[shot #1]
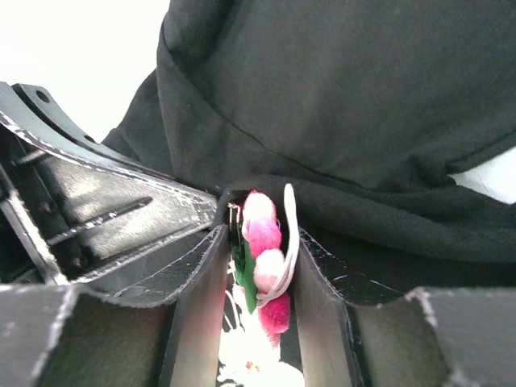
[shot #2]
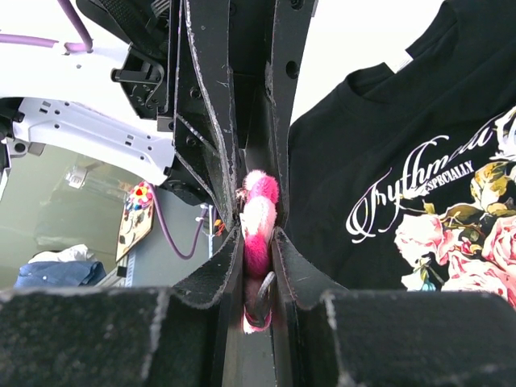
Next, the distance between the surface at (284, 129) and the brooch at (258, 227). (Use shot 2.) 6.2 centimeters
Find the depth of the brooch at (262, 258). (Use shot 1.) 13.2 centimeters
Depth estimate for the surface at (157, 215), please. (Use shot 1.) 15.8 centimeters
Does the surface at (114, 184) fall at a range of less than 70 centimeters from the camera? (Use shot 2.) no
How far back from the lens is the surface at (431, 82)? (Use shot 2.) 35.9 centimeters
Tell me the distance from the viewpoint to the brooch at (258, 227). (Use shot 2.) 11.8 centimeters
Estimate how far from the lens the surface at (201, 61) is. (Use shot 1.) 18.2 centimeters
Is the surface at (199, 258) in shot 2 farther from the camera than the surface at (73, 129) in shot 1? yes
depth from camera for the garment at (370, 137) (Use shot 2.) 39.6 centimeters
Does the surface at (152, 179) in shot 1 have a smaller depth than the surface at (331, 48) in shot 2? yes
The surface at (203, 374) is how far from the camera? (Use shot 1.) 8.9 centimeters
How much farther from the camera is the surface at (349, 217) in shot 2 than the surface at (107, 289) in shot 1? 10.9 centimeters
